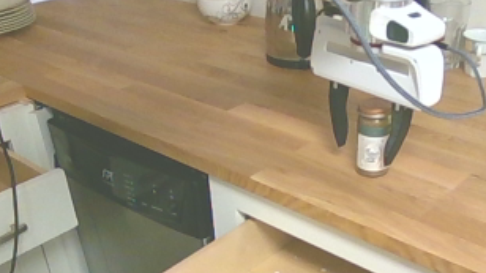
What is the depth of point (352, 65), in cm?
81.2
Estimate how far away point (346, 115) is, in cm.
87.6
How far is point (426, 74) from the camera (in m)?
0.731
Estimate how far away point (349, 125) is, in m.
0.889
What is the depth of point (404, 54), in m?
0.735
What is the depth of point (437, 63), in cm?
74.1
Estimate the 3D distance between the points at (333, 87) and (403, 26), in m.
0.167
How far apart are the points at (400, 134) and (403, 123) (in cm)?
1.7
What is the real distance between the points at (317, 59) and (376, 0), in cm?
14.6
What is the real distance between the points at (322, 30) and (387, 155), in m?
0.189
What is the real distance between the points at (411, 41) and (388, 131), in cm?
13.7
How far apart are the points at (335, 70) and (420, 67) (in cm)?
14.5
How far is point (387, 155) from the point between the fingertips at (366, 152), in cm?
4.8
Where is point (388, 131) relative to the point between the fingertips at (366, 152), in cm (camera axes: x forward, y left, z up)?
-5.9, -2.2, 2.2
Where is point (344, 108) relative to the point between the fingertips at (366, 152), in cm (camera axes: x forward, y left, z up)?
-0.9, 3.2, 6.1
